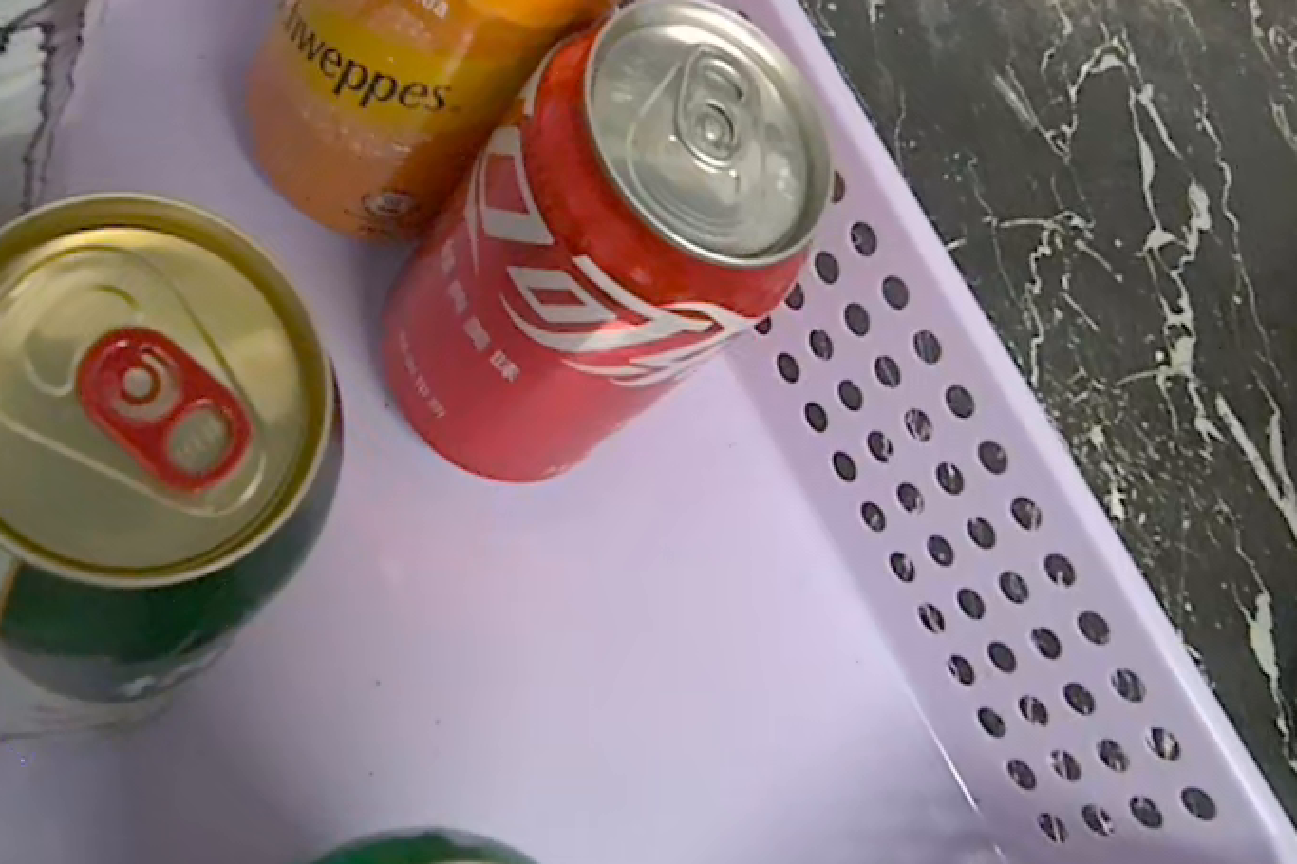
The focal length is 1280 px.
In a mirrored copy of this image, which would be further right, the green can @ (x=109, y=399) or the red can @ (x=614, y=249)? The green can
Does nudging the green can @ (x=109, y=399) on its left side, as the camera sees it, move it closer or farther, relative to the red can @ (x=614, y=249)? Closer
